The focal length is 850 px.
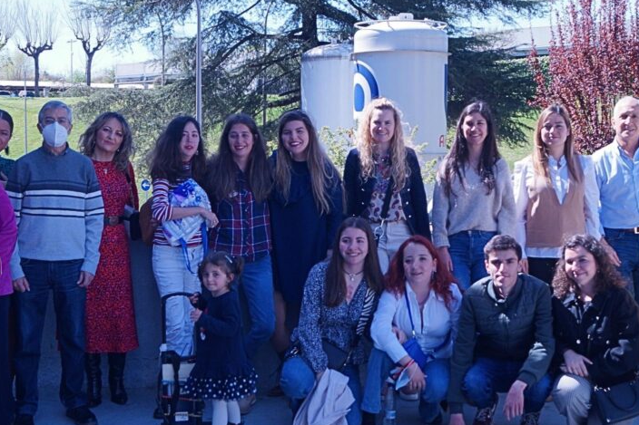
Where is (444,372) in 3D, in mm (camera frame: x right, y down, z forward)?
(686, 883, 4661)

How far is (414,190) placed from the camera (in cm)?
517

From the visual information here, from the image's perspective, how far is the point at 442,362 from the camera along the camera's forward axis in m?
4.73

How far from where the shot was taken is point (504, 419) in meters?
5.00

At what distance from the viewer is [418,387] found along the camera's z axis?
4589 millimetres

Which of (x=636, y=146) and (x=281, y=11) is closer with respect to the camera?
(x=636, y=146)

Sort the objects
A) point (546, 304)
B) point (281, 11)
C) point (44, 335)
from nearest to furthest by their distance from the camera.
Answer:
1. point (546, 304)
2. point (44, 335)
3. point (281, 11)

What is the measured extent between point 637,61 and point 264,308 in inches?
224

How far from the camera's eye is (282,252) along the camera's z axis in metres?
5.25

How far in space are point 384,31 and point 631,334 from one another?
27.0 feet

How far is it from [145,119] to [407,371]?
73.6ft

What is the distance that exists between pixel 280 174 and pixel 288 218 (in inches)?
11.0

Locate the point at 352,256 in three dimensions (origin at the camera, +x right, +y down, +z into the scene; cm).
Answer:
(19, 25, 477)

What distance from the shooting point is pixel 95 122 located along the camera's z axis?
17.0ft

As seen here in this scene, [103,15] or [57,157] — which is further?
[103,15]

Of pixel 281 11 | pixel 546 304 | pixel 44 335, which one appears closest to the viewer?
pixel 546 304

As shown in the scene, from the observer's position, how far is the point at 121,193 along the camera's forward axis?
17.0 feet

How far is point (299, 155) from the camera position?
5.24 metres

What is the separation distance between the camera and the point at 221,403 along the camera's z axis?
4.37 m

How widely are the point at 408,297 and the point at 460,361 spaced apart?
475 mm

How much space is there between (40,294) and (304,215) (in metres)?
1.58

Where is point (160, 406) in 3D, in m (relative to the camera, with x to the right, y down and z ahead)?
(-0.86, 1.05, 4.66)

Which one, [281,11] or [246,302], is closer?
[246,302]
